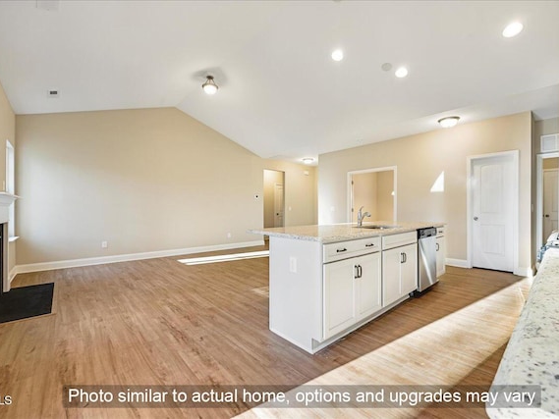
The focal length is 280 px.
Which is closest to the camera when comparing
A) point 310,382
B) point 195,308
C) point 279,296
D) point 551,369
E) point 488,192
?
point 551,369

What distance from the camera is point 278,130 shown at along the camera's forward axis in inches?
245

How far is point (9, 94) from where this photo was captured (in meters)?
4.38

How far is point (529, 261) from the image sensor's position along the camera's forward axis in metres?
4.18

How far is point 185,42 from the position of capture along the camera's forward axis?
12.6 feet

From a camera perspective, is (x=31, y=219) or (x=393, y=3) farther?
(x=31, y=219)

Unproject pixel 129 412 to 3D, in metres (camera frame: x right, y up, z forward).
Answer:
(-0.87, -1.19, 1.65)

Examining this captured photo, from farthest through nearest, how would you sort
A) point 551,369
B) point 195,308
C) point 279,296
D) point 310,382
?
1. point 195,308
2. point 279,296
3. point 310,382
4. point 551,369

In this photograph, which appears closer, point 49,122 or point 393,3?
point 393,3

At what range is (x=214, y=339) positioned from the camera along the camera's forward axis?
2.50m

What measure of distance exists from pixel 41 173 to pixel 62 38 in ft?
9.87

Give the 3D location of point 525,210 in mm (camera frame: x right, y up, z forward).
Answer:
(3921, -16, 4192)

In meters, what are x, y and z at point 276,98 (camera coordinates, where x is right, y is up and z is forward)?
(-0.04, 2.07, 5.15)

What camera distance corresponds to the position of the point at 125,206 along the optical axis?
6.08 m

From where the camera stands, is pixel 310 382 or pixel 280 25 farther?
pixel 280 25

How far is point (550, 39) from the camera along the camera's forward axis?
2741mm

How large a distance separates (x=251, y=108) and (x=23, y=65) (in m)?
3.40

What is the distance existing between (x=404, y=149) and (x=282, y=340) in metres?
4.82

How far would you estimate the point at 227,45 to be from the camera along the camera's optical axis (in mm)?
4095

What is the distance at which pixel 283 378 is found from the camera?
190 centimetres

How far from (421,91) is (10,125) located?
21.1 ft

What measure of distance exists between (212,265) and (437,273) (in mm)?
3936

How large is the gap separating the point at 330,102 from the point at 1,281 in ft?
18.2
